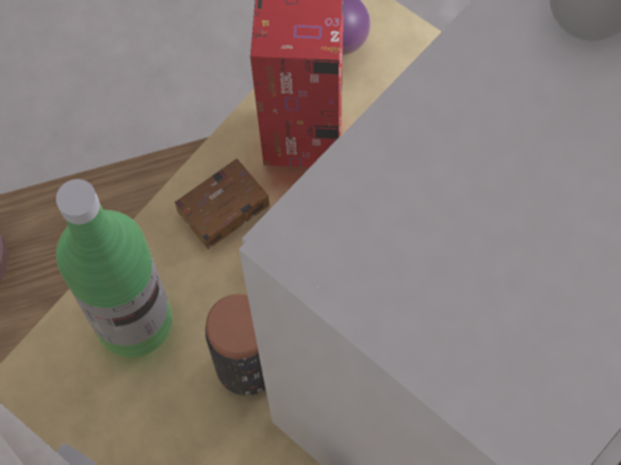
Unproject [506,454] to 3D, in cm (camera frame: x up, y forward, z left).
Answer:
(-12.9, 75.4, -11.3)

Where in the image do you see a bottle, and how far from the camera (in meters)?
(112, 273), 1.067 meters

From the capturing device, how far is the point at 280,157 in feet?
4.280

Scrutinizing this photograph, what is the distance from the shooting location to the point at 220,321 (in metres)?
1.124

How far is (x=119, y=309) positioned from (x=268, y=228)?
34.8 cm

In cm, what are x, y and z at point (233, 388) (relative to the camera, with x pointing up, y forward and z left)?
(-14.6, 121.7, 7.2)

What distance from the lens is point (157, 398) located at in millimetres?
1238

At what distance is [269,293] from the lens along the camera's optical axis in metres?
0.835

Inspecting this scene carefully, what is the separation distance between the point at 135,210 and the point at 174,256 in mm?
65

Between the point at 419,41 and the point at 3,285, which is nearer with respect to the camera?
the point at 3,285

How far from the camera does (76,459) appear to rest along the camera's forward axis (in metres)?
1.069

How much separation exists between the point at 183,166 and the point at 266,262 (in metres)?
0.543

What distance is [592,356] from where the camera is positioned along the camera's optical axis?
775 mm

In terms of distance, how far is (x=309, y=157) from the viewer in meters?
1.301

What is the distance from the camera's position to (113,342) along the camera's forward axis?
121.3 centimetres

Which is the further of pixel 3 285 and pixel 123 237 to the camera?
pixel 3 285

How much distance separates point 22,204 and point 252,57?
0.335 metres

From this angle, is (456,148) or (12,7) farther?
(12,7)
